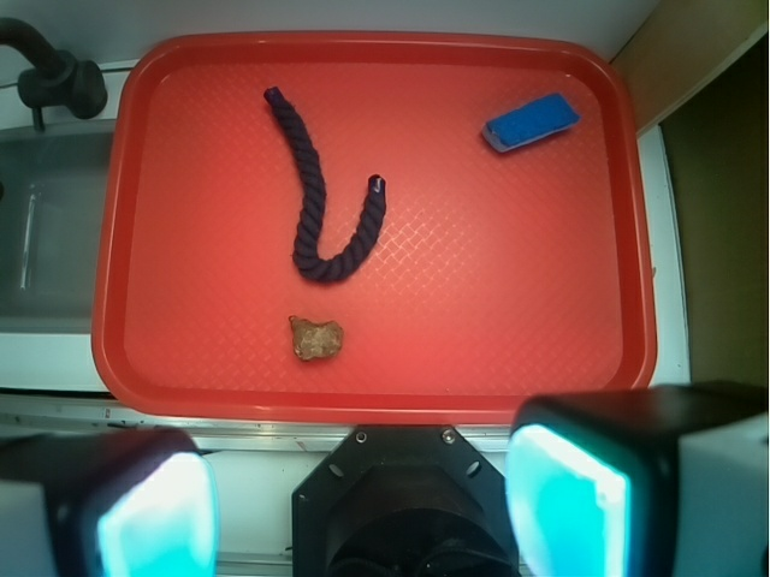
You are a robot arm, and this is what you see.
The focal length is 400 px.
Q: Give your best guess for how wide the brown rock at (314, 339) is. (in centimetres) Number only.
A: 3.4
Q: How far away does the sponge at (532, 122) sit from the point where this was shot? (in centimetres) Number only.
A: 30.0
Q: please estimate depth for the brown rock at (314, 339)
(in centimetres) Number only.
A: 27.4
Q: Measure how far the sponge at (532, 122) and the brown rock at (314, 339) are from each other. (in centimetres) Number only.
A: 23.4
